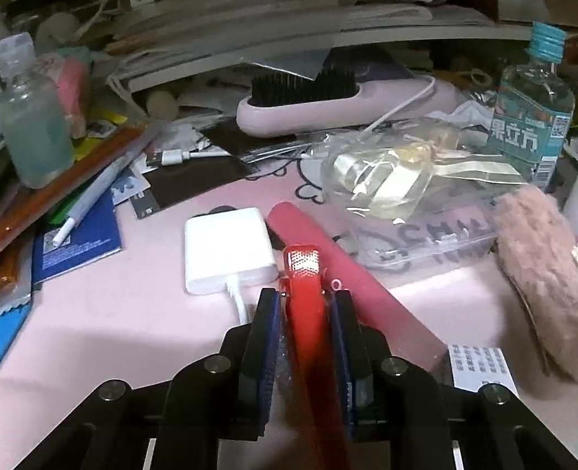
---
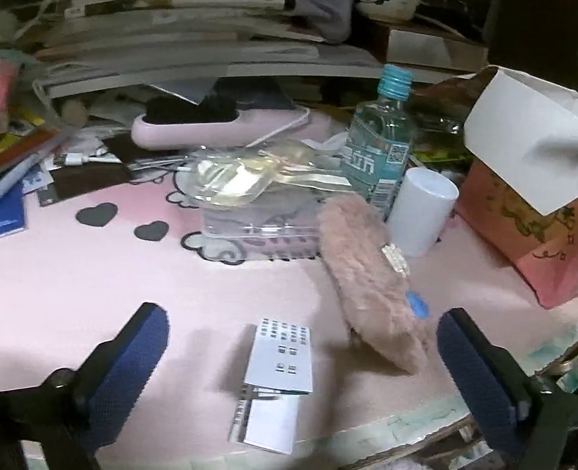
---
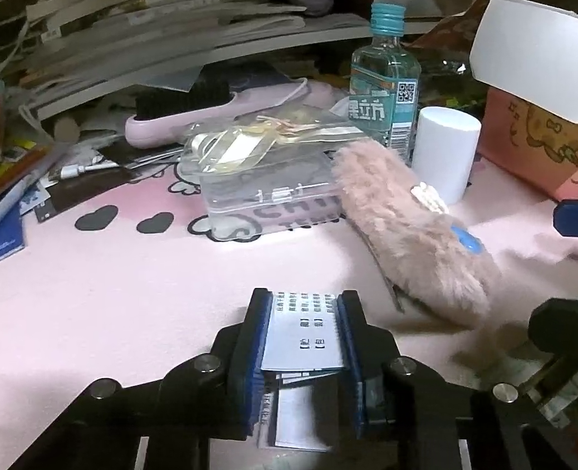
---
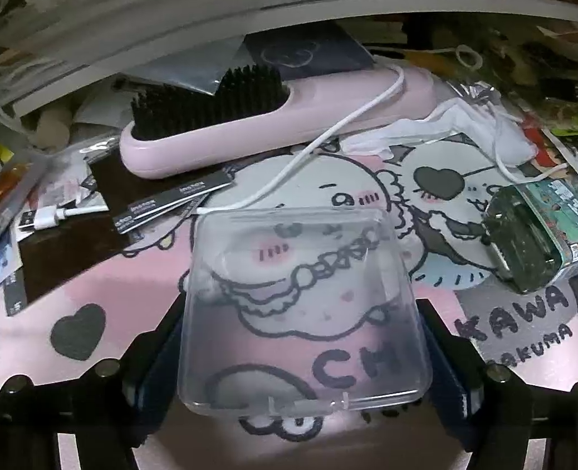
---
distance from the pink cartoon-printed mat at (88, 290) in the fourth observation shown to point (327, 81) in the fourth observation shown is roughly 166 millimetres
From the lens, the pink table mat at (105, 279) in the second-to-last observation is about 147 millimetres away.
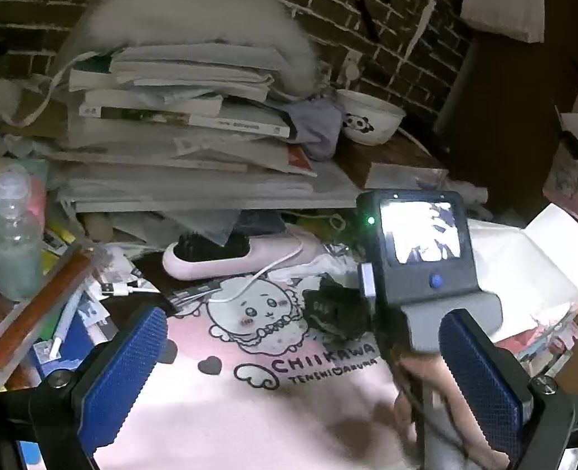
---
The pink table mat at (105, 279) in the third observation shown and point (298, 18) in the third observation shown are 285 millimetres apart.
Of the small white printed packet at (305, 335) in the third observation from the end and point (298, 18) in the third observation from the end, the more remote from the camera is point (298, 18) in the third observation from the end.
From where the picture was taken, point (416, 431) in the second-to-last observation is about 97 millimetres away.
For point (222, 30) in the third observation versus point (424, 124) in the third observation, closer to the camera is point (424, 124) in the third observation.
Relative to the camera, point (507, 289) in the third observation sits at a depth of 139 millimetres.
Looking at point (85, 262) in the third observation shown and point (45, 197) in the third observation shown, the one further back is point (45, 197) in the third observation shown.
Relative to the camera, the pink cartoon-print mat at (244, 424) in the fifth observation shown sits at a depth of 236 millimetres.
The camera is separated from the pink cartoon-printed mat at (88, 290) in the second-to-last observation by 134 millimetres.
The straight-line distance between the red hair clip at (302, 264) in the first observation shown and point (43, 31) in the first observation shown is 436 millimetres.
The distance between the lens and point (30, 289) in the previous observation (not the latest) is 131 millimetres.
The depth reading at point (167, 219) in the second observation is 211 millimetres.
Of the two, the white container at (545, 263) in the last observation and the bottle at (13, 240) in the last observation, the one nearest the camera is the bottle.
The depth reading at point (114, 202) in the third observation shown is 199 millimetres.
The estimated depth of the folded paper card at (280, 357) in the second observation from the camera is 129 millimetres.
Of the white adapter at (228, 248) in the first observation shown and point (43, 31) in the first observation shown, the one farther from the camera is point (43, 31) in the first observation shown.
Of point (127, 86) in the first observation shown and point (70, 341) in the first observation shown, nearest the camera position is point (70, 341) in the first observation shown.
